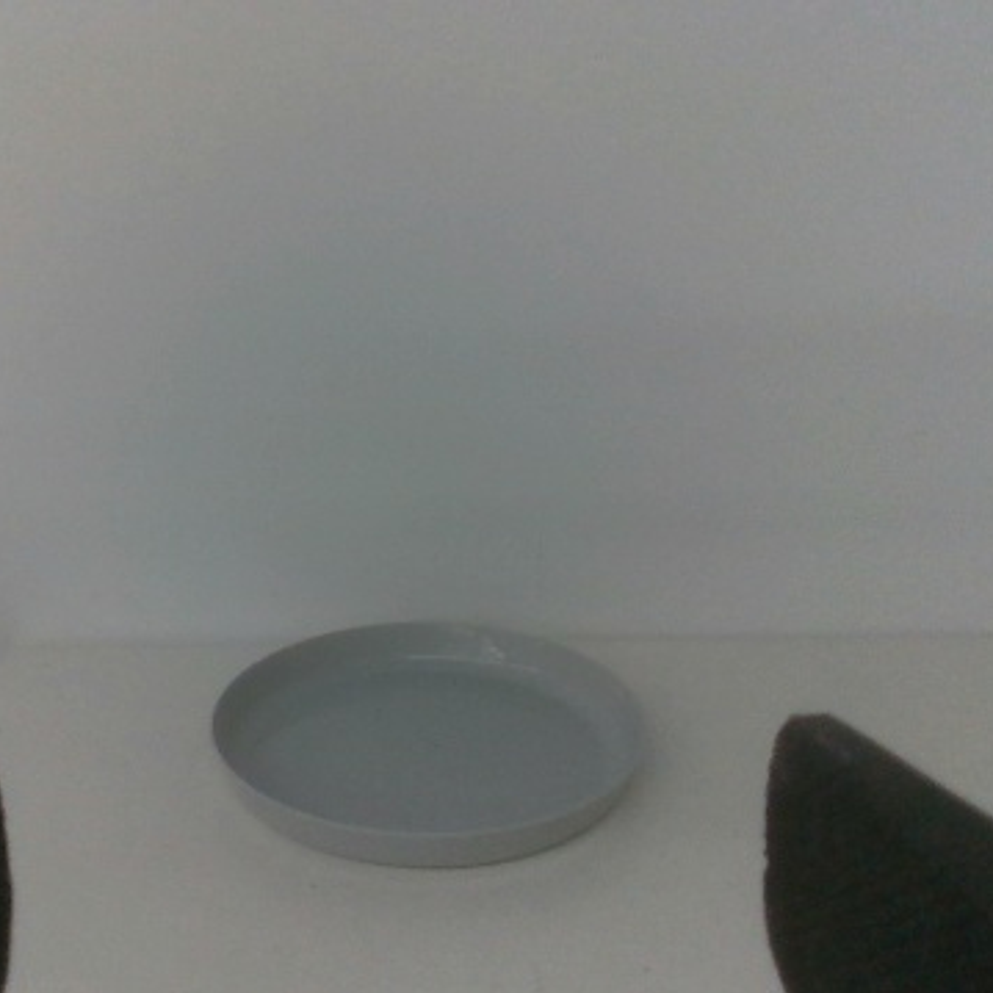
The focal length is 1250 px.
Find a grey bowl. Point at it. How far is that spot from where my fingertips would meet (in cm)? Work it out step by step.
Where the fingertips would meet: at (398, 805), depth ≈ 11.9 cm
Grey bowl: at (430, 742), depth ≈ 55.6 cm
Forward = object depth - fingertip depth = 55.6 - 11.9 = 43.7 cm
Right of the fingertips ≈ 2.8 cm
Down from the fingertips ≈ 7.8 cm
Straight-line distance = √(forward² + right² + down²) = √(43.7² + 2.8² + 7.8²) = 44.5 cm
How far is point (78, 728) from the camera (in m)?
0.58
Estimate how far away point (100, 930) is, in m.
0.44
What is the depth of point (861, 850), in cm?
9.9
